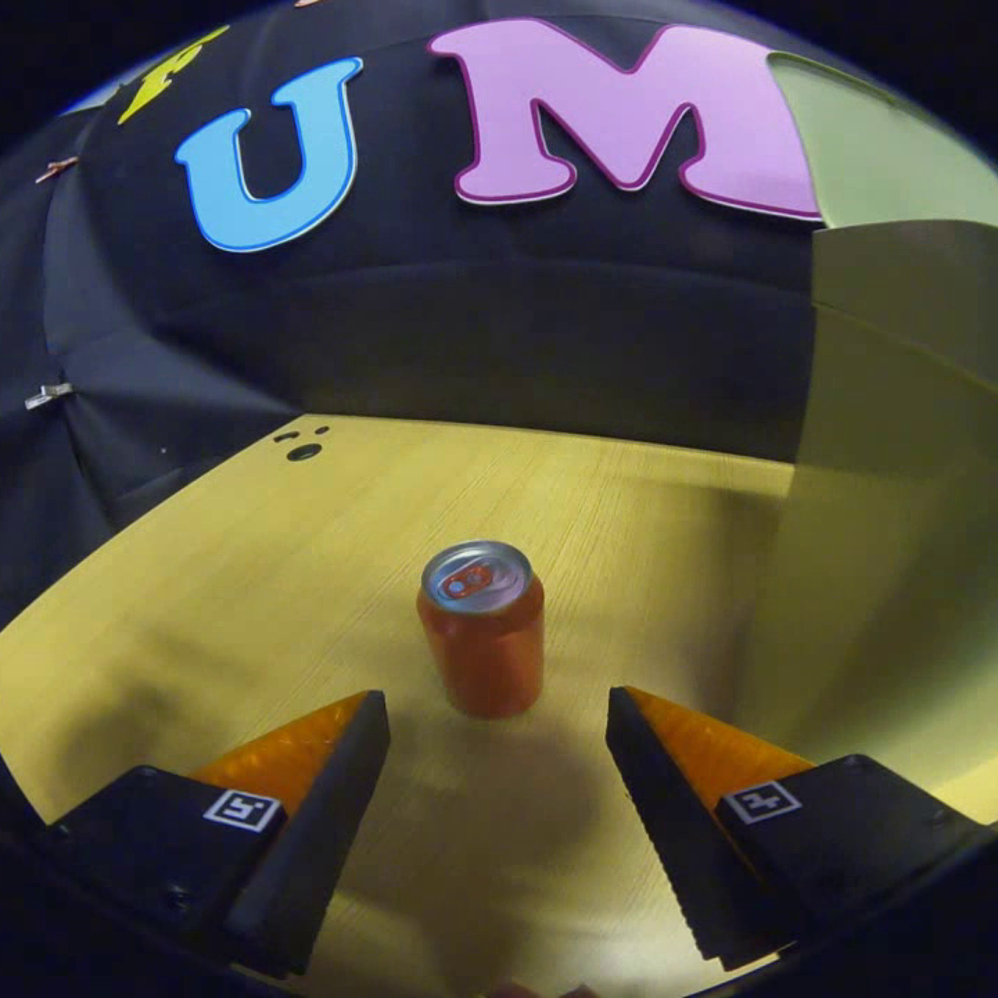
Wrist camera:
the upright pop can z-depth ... 0.19m
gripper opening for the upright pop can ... 0.06m
